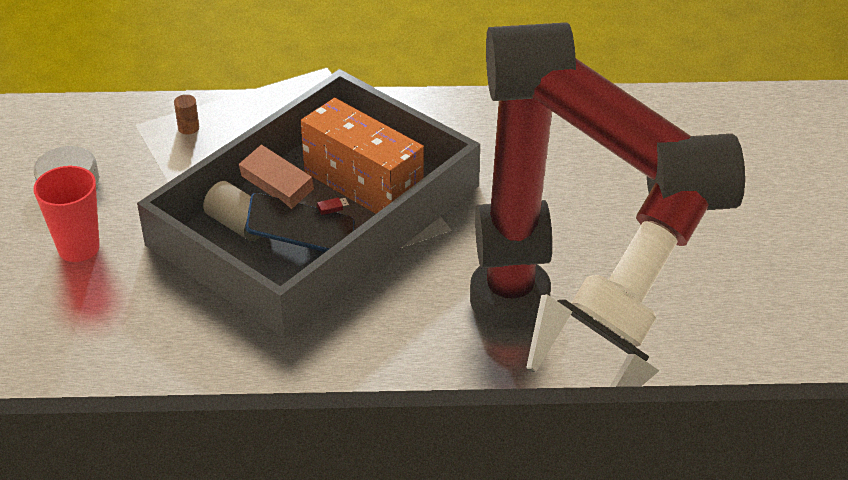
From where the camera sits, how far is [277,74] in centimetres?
329.4

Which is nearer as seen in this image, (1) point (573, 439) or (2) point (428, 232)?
(1) point (573, 439)

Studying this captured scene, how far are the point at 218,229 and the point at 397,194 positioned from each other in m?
0.244

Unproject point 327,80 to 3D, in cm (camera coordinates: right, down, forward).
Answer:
(-13.7, -22.6, 206.0)

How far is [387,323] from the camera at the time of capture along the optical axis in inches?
71.43

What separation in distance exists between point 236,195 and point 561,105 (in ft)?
1.877

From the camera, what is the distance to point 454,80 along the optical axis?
3.274 metres

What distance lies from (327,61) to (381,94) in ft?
4.330

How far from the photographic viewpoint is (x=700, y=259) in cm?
189.6

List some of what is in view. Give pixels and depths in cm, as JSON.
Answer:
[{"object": "cup", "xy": [70, 211], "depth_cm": 182.8}, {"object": "cylinder", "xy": [229, 208], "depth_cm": 190.3}]

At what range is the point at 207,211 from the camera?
1.930m

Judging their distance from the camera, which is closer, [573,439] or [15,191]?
[573,439]

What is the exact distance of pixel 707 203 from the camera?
4.841ft

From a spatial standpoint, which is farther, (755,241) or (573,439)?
(755,241)

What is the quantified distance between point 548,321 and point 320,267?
0.431m

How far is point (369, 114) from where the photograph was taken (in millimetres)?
2070

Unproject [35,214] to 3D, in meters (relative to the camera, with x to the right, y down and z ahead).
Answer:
(-0.526, -0.034, 1.968)

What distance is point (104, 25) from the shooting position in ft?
11.287
